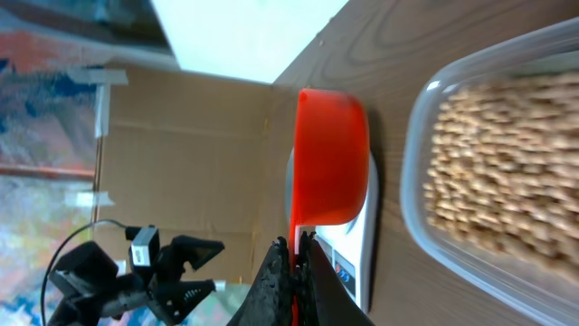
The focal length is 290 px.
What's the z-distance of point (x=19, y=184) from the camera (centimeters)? about 102.6 centimeters
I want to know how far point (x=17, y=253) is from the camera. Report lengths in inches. about 40.5 inches
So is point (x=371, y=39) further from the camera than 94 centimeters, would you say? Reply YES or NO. NO
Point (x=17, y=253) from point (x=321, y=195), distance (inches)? about 54.1 inches
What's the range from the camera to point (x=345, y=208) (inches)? about 3.9 inches
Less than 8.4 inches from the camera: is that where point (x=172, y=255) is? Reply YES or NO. NO
